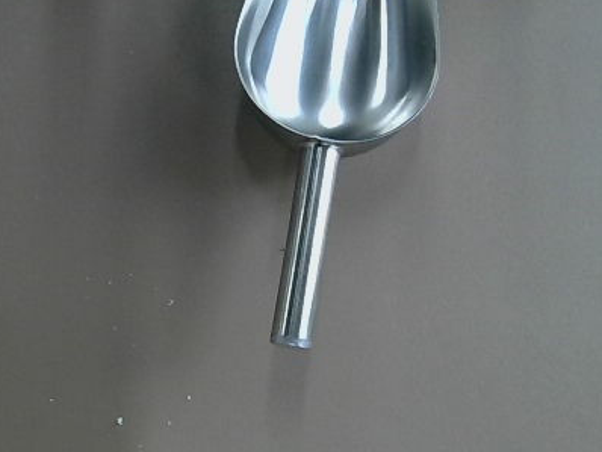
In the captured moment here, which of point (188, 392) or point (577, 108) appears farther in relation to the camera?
point (577, 108)

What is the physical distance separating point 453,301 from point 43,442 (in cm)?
22.5

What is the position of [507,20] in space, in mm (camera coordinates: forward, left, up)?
(397, -110, 110)

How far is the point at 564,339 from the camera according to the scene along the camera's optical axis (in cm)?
38.1

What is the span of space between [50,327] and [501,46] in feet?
0.927

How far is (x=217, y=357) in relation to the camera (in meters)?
0.358

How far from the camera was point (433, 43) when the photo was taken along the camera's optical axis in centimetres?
35.0

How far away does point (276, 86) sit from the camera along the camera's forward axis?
1.147 feet

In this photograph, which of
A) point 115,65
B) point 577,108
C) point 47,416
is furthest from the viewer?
point 577,108

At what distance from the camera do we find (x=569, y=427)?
37.5 centimetres

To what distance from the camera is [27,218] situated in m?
0.355

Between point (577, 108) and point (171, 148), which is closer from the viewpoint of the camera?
point (171, 148)

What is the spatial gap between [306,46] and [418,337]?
0.527ft

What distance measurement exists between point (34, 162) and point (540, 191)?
0.882ft

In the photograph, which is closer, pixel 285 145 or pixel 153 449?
pixel 153 449

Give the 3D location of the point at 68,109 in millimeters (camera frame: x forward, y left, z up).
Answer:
(364, 122, 62)

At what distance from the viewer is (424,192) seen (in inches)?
14.99

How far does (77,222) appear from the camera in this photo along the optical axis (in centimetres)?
35.8

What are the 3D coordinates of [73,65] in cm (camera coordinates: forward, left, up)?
(36.7, 12.1, 8.5)

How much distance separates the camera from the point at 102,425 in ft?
1.138

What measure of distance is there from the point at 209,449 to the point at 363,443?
0.080m

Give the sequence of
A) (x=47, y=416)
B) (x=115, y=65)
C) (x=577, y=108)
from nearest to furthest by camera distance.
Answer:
(x=47, y=416), (x=115, y=65), (x=577, y=108)

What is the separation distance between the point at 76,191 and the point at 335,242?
139 mm
